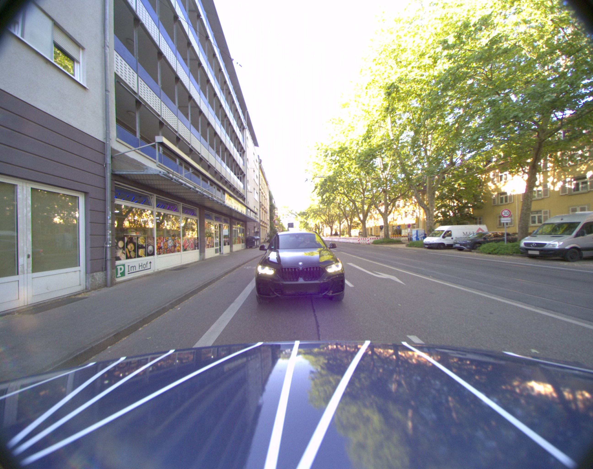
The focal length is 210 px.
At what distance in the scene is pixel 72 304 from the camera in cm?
475

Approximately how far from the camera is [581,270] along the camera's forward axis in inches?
355

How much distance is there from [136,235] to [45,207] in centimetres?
1325

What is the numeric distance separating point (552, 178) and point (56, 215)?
122 feet

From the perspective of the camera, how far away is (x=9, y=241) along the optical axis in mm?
3809

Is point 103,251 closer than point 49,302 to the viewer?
No

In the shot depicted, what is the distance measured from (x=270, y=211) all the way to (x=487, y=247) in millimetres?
48547

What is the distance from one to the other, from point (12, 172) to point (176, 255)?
6016mm

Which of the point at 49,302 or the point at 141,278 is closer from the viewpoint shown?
the point at 49,302

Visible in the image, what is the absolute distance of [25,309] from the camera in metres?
4.01

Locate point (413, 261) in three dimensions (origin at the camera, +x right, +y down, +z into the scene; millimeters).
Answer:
(6627, 1424, 11896)

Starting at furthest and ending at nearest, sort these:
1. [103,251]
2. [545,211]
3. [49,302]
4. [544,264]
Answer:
[545,211] → [544,264] → [103,251] → [49,302]

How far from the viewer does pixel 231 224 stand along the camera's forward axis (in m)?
18.3

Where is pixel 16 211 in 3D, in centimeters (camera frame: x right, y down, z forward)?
(-526, -47, 390)

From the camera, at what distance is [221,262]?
40.5 feet

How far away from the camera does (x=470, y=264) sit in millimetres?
10694

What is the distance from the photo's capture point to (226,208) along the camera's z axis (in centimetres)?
1214

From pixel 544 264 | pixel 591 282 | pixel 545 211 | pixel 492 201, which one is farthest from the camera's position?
pixel 492 201

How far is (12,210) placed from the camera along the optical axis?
385 centimetres

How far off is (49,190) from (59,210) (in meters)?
0.53

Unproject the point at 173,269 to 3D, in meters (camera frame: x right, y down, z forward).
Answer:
(-5.46, 1.43, 9.19)

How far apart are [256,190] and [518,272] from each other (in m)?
30.6

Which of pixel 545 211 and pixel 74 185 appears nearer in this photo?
pixel 74 185
